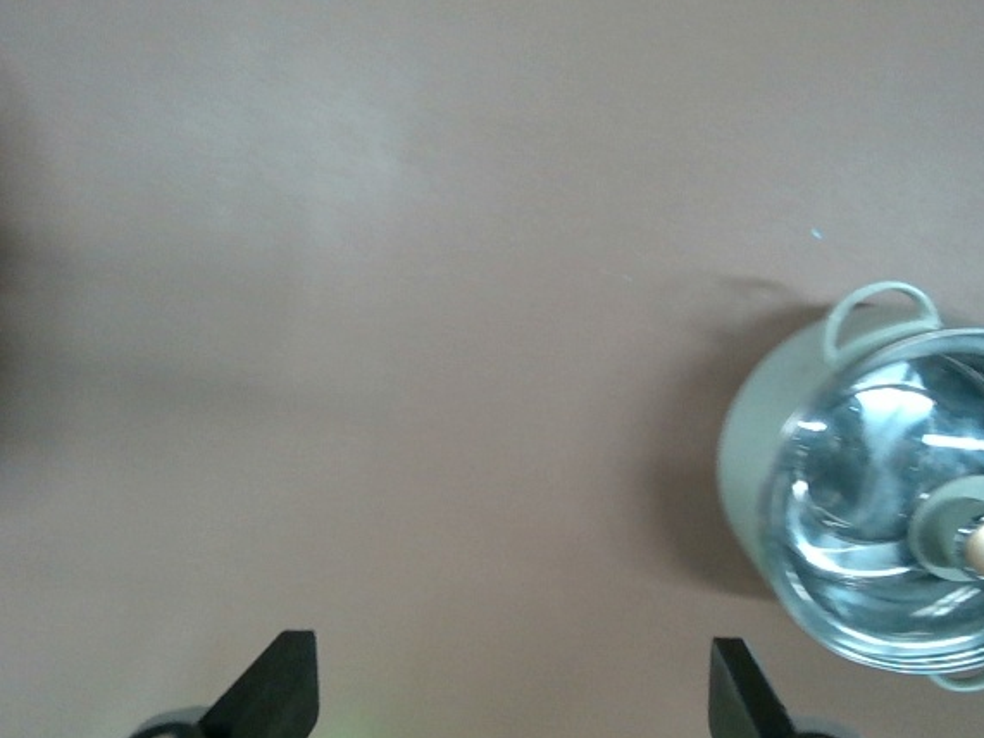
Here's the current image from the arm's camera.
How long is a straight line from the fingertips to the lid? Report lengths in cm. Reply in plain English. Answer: The distance separating the lid from the fingertips is 33.7cm.
